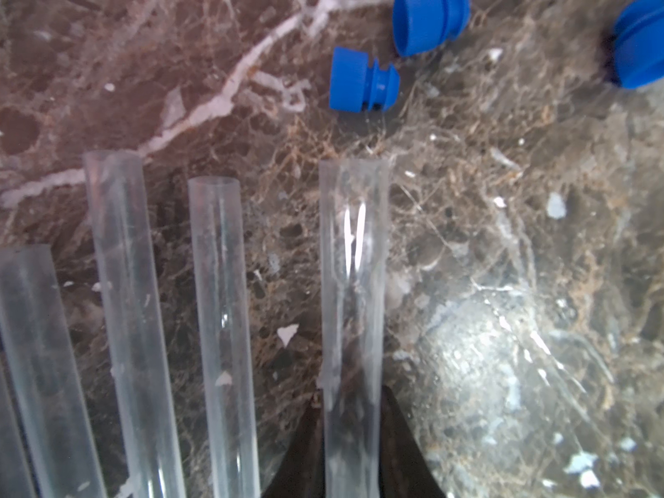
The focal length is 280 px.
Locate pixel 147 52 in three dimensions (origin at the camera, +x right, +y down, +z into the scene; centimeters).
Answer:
(-6.4, -6.5, 10.0)

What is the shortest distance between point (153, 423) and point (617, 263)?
0.168 m

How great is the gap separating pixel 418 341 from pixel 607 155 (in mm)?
83

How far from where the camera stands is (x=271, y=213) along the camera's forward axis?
0.098 m

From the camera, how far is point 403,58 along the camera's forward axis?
0.090m

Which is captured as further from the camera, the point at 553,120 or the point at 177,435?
the point at 177,435

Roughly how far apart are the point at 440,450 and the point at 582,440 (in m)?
0.047

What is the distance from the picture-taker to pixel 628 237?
8.5 cm

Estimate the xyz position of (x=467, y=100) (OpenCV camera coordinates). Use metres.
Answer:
(0.045, -0.046, 0.088)

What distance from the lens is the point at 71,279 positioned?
10.8 centimetres

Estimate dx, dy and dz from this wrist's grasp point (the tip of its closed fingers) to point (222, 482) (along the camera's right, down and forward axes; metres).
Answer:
(-0.045, 0.031, 0.009)

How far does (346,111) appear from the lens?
0.088 metres

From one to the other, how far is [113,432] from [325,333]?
8.7 centimetres

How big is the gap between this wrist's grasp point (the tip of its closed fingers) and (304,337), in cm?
2.4

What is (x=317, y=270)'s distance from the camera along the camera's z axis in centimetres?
9.7

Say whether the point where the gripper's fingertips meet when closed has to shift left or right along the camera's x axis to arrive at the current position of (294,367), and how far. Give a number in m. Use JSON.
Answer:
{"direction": "left", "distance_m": 0.019}

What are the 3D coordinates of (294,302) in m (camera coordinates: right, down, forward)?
(-0.013, 0.017, 0.099)

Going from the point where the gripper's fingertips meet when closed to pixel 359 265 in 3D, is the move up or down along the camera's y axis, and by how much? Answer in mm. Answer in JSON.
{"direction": "up", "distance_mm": 43}

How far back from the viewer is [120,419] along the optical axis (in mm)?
109

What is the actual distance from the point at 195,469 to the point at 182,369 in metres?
0.035

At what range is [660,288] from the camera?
85mm

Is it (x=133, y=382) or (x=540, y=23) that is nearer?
(x=540, y=23)

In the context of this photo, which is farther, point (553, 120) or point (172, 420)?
point (172, 420)

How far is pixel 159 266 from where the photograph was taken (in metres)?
0.104

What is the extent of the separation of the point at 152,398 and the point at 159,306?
3.2cm
